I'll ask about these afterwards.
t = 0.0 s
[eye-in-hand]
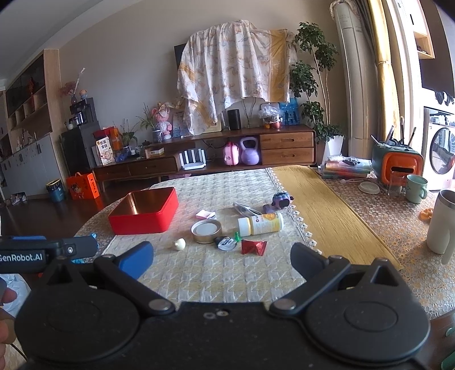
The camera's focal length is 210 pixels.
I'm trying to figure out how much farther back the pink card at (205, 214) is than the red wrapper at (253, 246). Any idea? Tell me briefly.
About 0.175 metres.

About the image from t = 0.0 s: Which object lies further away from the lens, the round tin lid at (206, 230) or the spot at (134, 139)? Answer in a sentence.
I think the spot at (134, 139).

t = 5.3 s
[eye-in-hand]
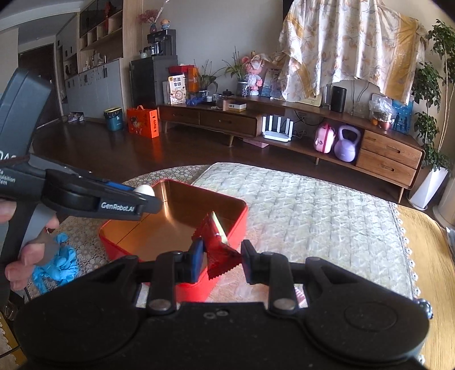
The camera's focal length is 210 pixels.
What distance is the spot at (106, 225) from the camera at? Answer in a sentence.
The spot at (106, 225) sits about 0.293 metres away.

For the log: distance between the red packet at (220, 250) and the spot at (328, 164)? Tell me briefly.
1.779 metres

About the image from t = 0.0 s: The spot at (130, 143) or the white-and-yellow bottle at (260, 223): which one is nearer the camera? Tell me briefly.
the white-and-yellow bottle at (260, 223)

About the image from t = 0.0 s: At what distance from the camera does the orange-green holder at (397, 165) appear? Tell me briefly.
0.531 metres, roughly.

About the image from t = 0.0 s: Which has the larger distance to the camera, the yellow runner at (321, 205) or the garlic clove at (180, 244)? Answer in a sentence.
The yellow runner lies farther out.

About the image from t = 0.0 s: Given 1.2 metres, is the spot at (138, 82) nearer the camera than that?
no

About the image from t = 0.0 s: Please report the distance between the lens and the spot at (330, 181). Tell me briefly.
Somewhere near 0.714 metres.

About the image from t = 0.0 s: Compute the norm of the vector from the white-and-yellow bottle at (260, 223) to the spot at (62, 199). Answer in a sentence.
They're about 3.031 metres apart.

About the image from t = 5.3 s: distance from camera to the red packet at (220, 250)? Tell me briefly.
Roughly 0.133 metres.

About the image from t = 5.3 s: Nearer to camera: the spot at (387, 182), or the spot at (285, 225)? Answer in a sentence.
Pretty sure it's the spot at (285, 225).

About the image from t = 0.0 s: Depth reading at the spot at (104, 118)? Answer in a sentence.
Its depth is about 2.274 metres.

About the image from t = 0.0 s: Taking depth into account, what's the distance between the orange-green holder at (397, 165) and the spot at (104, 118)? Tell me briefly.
Roughly 2.867 metres.

